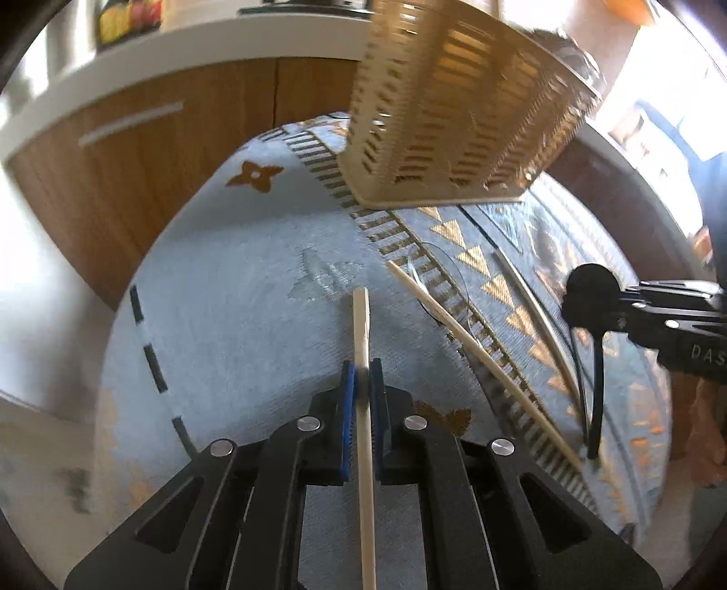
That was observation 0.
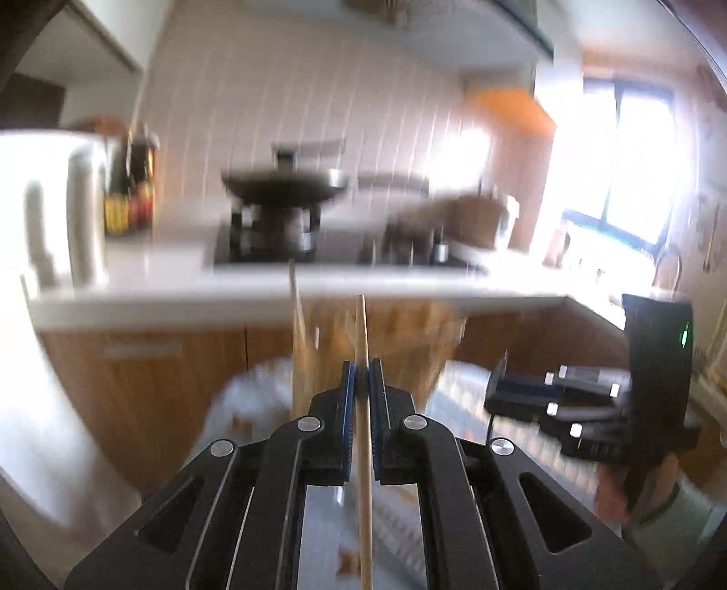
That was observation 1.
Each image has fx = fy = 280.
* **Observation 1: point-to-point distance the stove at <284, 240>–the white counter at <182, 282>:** 11.1 inches
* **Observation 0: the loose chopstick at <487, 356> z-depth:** 5.8 inches
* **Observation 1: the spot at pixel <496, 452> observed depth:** 2.5 inches
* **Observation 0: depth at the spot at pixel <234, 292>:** 5.3 inches
